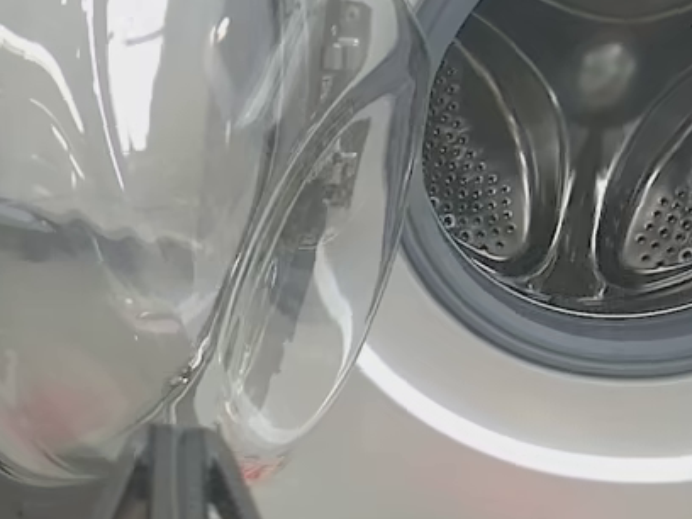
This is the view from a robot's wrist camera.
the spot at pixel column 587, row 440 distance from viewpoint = 61.5 centimetres.
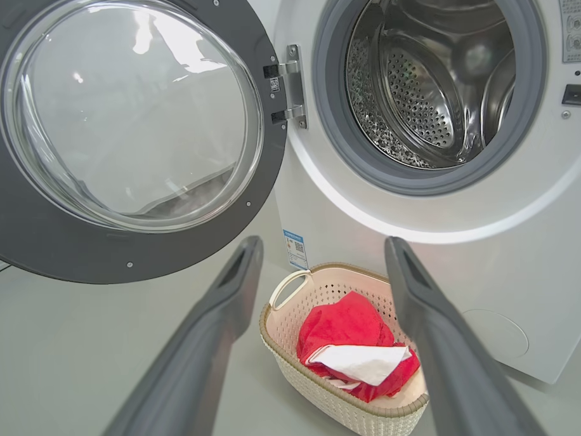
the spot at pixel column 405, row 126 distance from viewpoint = 74.3 centimetres.
